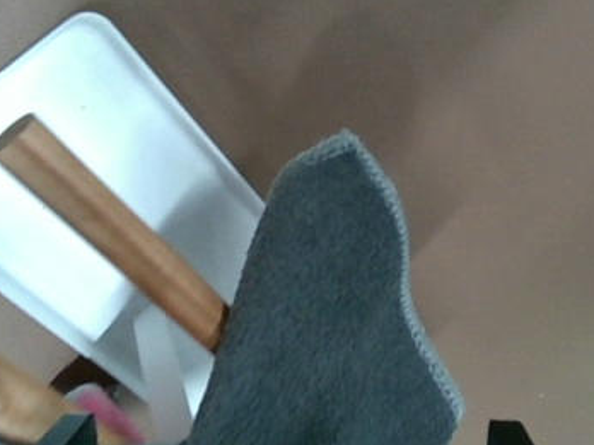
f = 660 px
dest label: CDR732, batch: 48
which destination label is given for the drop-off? The destination label is CDR732.
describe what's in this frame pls A dark grey cloth with a stitched edge is in front of a white tray and a wooden rod, on a plain brown surface, with a few partly visible items at the lower left.
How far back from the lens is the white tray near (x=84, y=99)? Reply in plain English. From where the picture was taken, the white tray near (x=84, y=99) is about 25.7 cm away.
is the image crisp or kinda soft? soft and a bit grainy
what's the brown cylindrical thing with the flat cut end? a wooden rod or handle
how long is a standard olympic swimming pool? 50 metres
